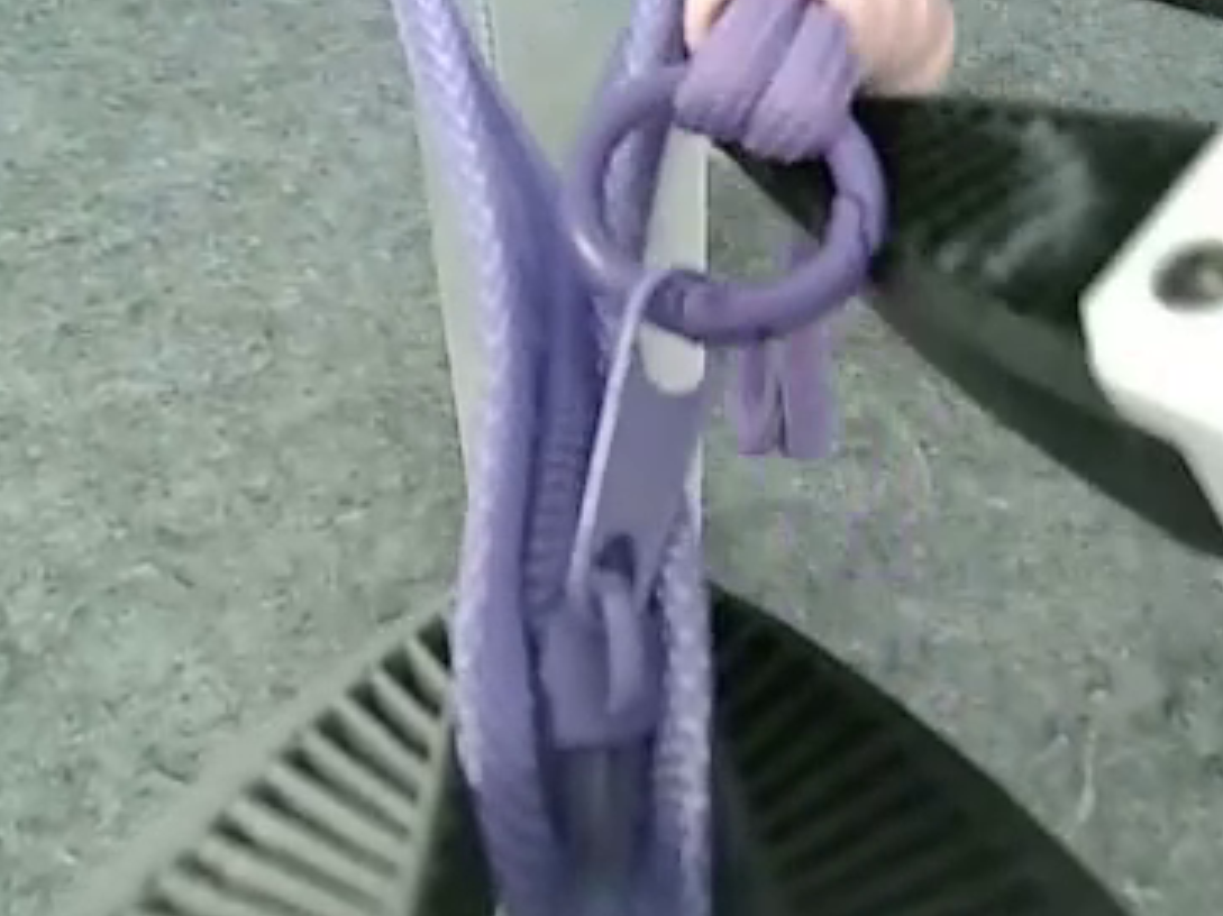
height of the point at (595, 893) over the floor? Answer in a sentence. It's 182 mm up.
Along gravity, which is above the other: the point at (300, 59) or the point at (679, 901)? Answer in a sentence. It's the point at (679, 901).
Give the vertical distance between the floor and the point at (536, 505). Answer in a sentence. Its height is 198 mm.
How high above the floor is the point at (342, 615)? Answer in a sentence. Its height is 0 mm.
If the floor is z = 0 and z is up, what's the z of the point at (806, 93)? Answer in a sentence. It's 205 mm up.
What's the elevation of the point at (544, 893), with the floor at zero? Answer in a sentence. It's 187 mm up.
